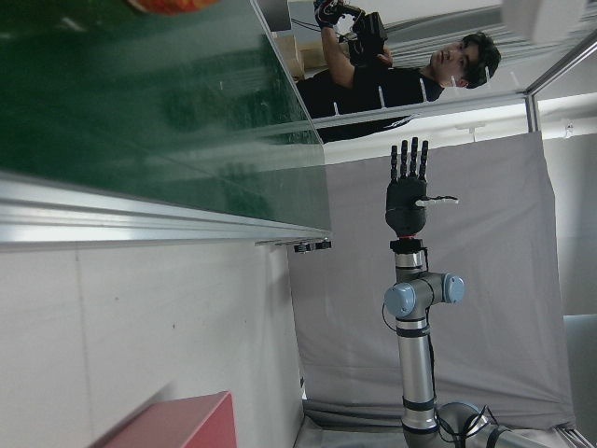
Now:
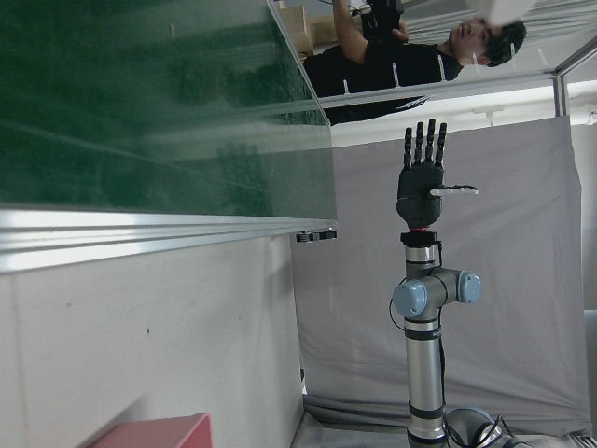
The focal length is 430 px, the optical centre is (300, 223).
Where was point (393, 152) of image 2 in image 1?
[381, 168]
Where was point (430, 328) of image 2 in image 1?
[419, 326]
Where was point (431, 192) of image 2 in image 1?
[416, 203]
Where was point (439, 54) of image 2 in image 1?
[421, 78]
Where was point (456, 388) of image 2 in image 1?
[447, 388]
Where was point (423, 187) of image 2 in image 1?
[409, 198]
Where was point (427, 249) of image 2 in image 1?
[415, 255]
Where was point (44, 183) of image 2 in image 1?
[174, 188]
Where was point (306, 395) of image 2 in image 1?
[306, 400]
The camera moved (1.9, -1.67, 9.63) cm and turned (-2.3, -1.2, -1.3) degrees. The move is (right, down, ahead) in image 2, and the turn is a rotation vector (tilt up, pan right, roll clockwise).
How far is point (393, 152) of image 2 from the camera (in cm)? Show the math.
In image 1: (381, 168)
Lens distortion: small
Corrected for the turn = (381, 168) rotated by (2.3, 1.2, 1.3) degrees = (392, 152)
Disparity in x = 392 - 393 = -1 px, too small to triangulate
Depth by eye ≈ 146.6 cm
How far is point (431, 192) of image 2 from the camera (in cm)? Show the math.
In image 1: (416, 203)
Lens distortion: small
Corrected for the turn = (416, 203) rotated by (2.3, 1.2, 1.3) degrees = (427, 188)
Disparity in x = 427 - 431 = -4 px, too small to triangulate
Depth by eye ≈ 103.6 cm
